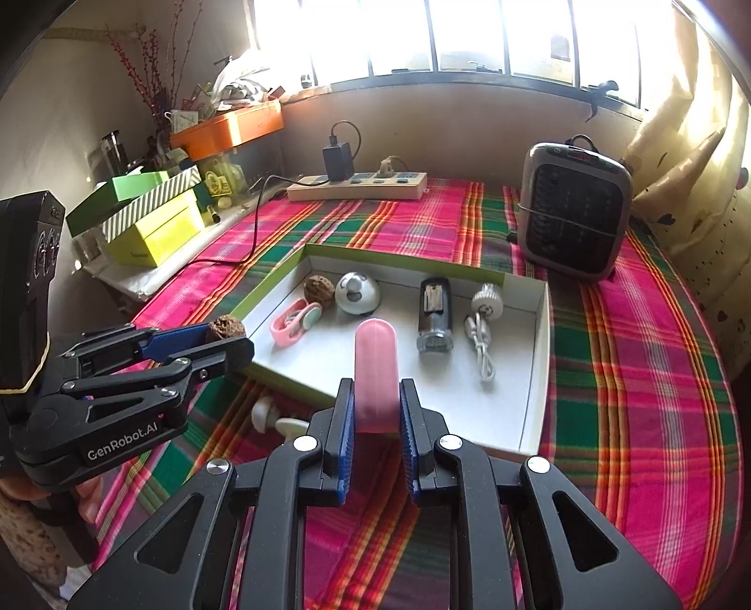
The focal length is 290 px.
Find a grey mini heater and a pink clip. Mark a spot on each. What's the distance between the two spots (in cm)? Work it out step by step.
Grey mini heater: pixel (575, 204), depth ≈ 20.7 cm
Pink clip: pixel (303, 314), depth ≈ 24.1 cm
Difference in the image plane ≈ 26.8 cm
Depth difference = 24.1 - 20.7 = 3.4 cm
Straight-line distance = √(difference in the image plane² + depth difference²) = √(26.8² + 3.4²) = 27.0 cm
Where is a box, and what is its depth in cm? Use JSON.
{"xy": [499, 415], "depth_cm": 16.9}
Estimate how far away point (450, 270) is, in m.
0.24
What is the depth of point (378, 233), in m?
0.36
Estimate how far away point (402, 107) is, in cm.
46.9
